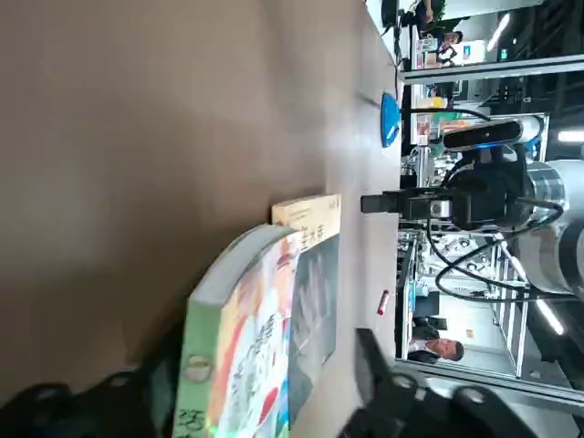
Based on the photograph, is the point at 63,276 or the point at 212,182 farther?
the point at 212,182

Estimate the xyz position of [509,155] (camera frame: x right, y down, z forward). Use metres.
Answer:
(0.232, -0.074, 0.378)

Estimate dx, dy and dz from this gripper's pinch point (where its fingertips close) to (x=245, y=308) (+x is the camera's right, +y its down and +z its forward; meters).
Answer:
(-0.014, -0.011, 0.009)

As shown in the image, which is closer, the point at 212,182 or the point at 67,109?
the point at 67,109

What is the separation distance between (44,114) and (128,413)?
103 millimetres

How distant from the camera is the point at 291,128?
330mm

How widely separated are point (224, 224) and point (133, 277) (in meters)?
0.079

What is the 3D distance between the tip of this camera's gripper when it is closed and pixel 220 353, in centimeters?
2.5

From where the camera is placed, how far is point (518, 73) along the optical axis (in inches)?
45.56

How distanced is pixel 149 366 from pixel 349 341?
0.539 metres

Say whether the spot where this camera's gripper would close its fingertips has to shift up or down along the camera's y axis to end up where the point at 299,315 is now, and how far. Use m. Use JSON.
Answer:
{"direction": "down", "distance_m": 0.040}

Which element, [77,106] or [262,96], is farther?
[262,96]

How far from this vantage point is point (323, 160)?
428 millimetres

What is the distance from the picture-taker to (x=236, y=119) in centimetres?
23.9

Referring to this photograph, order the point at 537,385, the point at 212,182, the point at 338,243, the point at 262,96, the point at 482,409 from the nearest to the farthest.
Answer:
the point at 482,409
the point at 212,182
the point at 262,96
the point at 338,243
the point at 537,385

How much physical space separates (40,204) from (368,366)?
0.405 ft

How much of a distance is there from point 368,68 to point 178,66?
0.564 meters

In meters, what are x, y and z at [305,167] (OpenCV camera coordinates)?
(0.012, -0.059, 0.370)

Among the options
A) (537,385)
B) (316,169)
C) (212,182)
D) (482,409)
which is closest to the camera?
(482,409)

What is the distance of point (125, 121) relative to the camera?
0.503 ft

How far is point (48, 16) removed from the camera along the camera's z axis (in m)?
0.122

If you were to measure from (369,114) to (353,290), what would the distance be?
34.3cm

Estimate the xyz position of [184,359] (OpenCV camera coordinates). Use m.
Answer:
(-0.042, 0.052, 0.136)

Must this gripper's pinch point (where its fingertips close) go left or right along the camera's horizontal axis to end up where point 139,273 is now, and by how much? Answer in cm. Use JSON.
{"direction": "left", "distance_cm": 6.3}

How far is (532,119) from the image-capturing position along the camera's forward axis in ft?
1.215

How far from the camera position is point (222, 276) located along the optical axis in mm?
159

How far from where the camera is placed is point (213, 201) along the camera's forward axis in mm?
216
